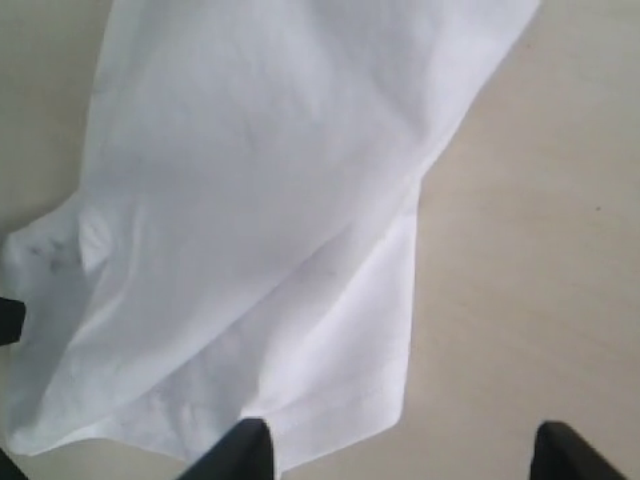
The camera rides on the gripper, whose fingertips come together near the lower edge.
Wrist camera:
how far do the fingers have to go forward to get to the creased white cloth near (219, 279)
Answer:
0.112 m
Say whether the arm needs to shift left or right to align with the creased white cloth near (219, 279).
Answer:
left
